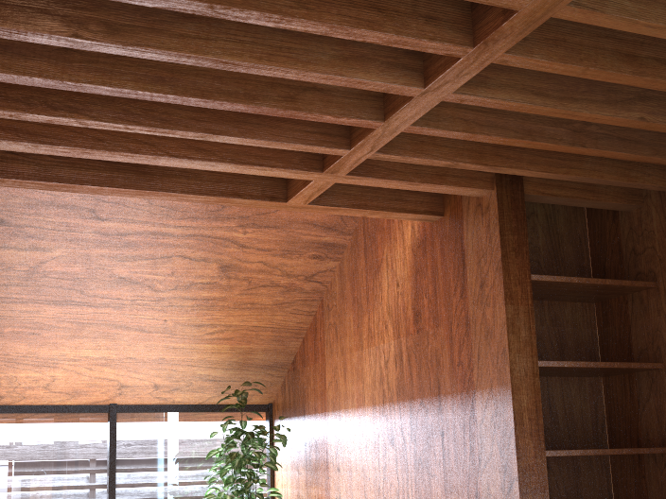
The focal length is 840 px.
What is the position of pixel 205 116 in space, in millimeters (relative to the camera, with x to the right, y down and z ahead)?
(-453, -472, 2991)

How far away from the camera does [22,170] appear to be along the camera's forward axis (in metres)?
3.36

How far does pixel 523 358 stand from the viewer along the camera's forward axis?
3588mm

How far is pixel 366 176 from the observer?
351 cm

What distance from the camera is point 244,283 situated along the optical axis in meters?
5.17

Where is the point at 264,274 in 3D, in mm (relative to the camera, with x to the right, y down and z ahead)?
(-423, 155, 5156)

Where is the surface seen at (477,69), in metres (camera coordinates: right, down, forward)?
(0.43, -0.54, 2.58)

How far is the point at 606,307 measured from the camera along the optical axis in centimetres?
426

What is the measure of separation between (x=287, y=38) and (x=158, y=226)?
2325 millimetres

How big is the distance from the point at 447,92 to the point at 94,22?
1.11 meters

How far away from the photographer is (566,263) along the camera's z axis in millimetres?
4337

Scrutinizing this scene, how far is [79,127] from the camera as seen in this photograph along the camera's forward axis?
3.07m

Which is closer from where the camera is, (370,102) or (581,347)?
(370,102)

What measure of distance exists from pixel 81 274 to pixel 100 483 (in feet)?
5.54

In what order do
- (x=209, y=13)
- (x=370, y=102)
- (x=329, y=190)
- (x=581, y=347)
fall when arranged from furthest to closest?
(x=581, y=347), (x=329, y=190), (x=370, y=102), (x=209, y=13)

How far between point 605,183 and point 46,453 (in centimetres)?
396

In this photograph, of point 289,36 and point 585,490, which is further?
point 585,490

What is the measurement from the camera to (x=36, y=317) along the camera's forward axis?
494cm

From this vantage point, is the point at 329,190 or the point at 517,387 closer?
the point at 517,387

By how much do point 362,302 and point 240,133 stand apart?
6.79 feet

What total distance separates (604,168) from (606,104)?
737 mm

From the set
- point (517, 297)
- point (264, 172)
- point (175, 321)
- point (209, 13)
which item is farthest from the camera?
point (175, 321)

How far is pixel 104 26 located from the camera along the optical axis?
91.3 inches
